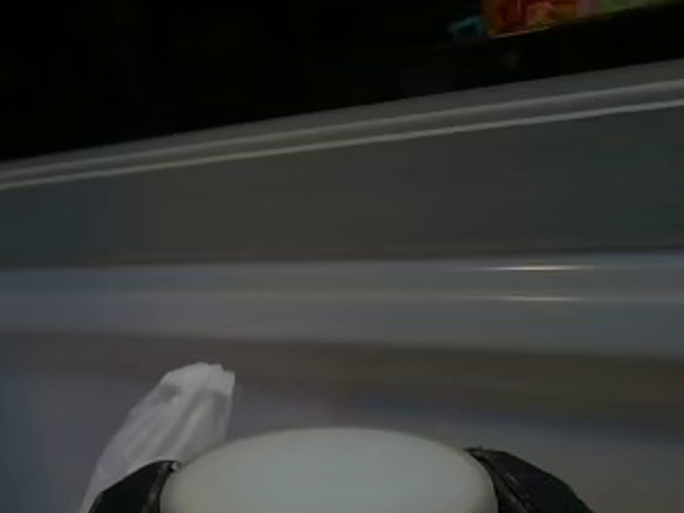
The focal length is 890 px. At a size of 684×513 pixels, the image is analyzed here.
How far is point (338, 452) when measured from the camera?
9.8 cm

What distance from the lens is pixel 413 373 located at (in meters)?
0.17

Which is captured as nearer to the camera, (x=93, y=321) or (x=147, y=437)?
(x=147, y=437)

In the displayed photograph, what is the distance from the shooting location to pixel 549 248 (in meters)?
0.15

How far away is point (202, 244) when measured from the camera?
193 millimetres

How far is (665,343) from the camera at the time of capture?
0.14 meters

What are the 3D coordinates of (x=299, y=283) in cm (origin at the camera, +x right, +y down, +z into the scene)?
(-0.9, 0.6, 17.9)

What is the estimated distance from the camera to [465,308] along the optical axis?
15.4 centimetres

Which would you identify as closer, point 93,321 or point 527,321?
point 527,321

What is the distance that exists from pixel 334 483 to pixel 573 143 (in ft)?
0.24

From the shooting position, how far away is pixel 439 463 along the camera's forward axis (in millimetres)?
94

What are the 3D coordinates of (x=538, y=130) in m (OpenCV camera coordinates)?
(0.030, -0.019, 0.143)

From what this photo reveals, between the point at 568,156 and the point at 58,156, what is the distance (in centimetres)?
12.7

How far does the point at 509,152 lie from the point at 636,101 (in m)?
0.02

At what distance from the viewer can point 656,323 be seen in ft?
0.44

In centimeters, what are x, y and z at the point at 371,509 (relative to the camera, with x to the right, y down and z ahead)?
(0.3, 2.4, 8.3)

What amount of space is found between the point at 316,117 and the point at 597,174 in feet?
0.18

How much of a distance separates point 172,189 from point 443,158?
65mm

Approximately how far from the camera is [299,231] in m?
0.18
